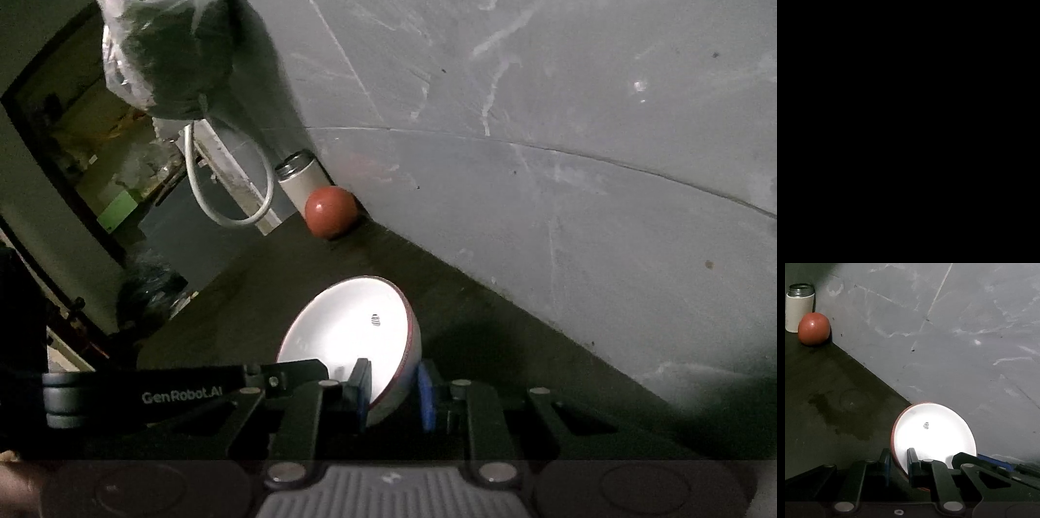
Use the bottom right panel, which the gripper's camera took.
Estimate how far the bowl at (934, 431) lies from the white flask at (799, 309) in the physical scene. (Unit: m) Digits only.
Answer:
0.37
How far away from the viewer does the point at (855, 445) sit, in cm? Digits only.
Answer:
24
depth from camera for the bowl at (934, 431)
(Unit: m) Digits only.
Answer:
0.20
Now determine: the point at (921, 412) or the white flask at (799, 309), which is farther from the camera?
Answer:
white flask at (799, 309)
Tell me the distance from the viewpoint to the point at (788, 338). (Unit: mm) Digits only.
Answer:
333
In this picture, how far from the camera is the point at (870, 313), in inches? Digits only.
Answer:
12
